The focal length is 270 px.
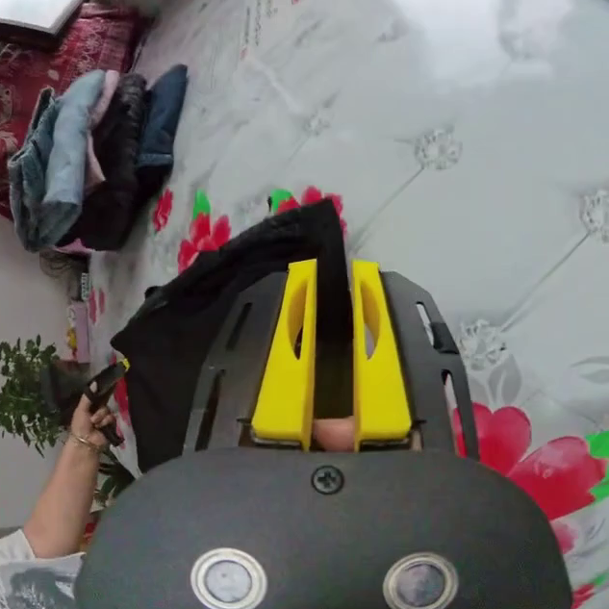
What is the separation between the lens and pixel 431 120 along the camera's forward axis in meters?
0.185

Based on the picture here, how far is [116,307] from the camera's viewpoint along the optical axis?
2.329ft

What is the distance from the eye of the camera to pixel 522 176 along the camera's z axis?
14.8 cm

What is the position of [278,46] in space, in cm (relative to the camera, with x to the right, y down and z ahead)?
(-4.5, -39.4, 29.4)

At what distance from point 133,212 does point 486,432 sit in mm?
749

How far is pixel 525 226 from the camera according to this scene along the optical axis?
5.98 inches

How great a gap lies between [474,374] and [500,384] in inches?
0.88

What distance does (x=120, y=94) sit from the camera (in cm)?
40.4

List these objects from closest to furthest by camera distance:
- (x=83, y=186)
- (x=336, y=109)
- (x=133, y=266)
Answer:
(x=336, y=109), (x=83, y=186), (x=133, y=266)

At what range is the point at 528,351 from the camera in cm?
15.6

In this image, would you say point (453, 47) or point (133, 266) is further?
point (133, 266)

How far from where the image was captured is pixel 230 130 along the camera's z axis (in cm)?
35.9

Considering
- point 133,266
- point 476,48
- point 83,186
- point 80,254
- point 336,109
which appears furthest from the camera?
point 80,254

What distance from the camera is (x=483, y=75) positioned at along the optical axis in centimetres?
14.8

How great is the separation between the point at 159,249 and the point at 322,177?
0.408m

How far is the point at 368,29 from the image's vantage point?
0.675ft

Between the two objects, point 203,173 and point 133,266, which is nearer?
point 203,173

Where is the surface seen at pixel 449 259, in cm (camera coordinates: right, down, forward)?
(11.4, -3.3, 19.0)

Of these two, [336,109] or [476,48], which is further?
[336,109]

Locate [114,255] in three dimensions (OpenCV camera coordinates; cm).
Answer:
(-61.2, -13.8, 73.2)

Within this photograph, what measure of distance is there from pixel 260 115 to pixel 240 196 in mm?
122

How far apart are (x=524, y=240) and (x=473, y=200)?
5.0 centimetres

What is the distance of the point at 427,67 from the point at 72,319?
162.3cm
